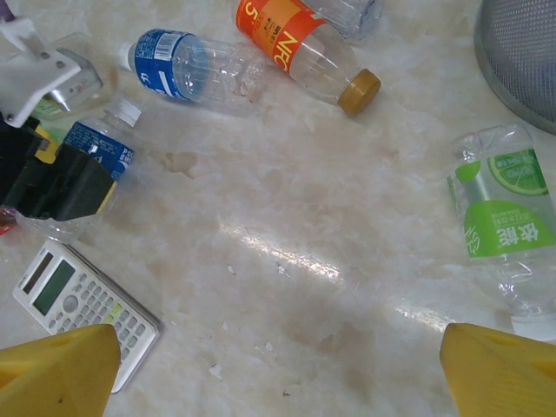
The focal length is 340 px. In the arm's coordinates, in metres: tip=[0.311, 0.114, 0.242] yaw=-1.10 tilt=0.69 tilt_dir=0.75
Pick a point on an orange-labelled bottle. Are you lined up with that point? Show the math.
Orange-labelled bottle: pixel (287, 39)
Spot straight below the gripper: (333, 300)
Gap right in the picture ≈ -0.028 m
Gap up in the picture ≈ 0.230 m
Picture right, in the arm's axes = (cos(yaw), sin(yaw)) = (cos(-1.10), sin(-1.10)) = (0.454, -0.891)
Picture up, in the arm's axes = (-sin(yaw), cos(yaw)) = (0.891, 0.454)
Move = gap right * picture right + gap up * picture up = -0.028 * (0.454, -0.891) + 0.230 * (0.891, 0.454) = (0.192, 0.129) m
Target = tip + move = (0.311, 0.114) + (0.192, 0.129) = (0.503, 0.243) m
Length of the move = sqrt(0.192^2 + 0.129^2) = 0.231 m
Lined up (within 0.02 m)? 0.231 >= 0.02, so no
